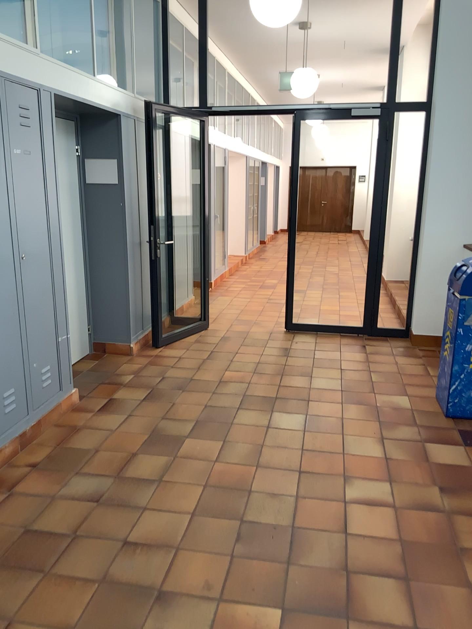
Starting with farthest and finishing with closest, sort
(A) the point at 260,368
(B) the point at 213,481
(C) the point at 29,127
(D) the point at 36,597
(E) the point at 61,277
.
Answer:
1. (A) the point at 260,368
2. (E) the point at 61,277
3. (C) the point at 29,127
4. (B) the point at 213,481
5. (D) the point at 36,597

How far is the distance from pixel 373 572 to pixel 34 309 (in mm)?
2368

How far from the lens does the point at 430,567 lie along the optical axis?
7.40ft

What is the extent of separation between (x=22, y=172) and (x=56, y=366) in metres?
1.31

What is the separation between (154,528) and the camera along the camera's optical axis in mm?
2486

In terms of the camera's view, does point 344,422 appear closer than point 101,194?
Yes

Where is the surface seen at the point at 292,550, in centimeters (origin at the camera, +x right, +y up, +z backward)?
(26, -109, -234)

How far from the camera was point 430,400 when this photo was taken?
3.96m

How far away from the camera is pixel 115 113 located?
14.9ft

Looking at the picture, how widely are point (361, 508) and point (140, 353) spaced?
2.85 m

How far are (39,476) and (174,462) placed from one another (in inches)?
29.5

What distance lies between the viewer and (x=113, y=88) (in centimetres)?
426

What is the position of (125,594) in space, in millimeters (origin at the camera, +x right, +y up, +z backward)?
(-438, -1146, -2090)

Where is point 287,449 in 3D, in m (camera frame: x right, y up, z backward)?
(0.33, -0.88, -3.24)

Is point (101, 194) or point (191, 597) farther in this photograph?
point (101, 194)

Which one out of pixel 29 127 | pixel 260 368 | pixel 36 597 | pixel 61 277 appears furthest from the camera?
pixel 260 368

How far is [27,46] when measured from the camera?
3.07 meters

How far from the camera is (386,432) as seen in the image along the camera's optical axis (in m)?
3.46

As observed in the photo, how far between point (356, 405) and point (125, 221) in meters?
2.61

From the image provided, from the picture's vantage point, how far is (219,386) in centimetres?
426

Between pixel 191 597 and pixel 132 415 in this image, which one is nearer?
pixel 191 597

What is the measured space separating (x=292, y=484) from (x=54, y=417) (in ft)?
5.65

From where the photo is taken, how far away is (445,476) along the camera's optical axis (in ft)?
9.65
